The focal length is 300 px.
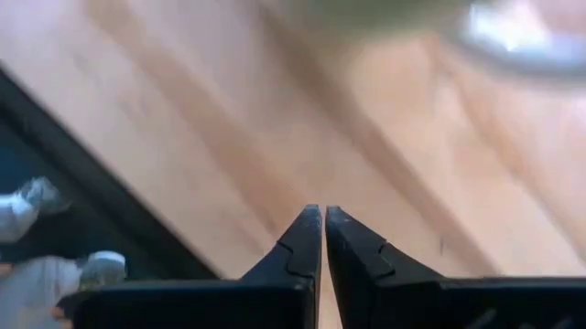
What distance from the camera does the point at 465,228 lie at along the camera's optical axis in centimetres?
13.9

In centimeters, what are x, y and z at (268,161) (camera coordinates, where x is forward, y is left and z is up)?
(12.7, 1.2, 0.2)

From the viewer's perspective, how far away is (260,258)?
13.2 cm

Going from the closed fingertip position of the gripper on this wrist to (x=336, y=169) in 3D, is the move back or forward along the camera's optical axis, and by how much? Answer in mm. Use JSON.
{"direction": "forward", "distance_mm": 21}

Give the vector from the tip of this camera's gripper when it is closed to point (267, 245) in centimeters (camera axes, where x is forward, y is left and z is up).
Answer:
(2.2, 2.3, -1.7)

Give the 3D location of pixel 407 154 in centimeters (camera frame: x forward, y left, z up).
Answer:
(13.3, -5.0, 0.5)

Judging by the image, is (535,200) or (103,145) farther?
(535,200)

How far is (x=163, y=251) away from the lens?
0.417ft

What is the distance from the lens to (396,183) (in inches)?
5.27

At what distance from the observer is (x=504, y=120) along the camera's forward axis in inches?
5.33

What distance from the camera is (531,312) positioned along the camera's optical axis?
36mm

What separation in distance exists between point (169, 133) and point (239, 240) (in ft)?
0.178

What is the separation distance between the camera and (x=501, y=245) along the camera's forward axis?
14.2cm

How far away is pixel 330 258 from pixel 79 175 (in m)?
0.106

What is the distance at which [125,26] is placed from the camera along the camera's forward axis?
0.116 meters

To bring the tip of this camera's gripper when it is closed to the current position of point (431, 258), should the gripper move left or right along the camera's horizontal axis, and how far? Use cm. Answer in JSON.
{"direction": "right", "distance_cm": 5.3}

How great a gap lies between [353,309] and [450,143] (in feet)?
0.311

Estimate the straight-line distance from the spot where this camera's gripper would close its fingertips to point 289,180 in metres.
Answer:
0.027

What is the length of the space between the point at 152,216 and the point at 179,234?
0.013 meters

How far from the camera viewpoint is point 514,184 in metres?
0.139

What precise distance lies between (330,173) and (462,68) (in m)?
0.075

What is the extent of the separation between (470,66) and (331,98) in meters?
0.064

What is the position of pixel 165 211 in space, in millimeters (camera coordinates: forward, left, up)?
(126, 56, -19)

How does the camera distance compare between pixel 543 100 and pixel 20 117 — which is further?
pixel 543 100
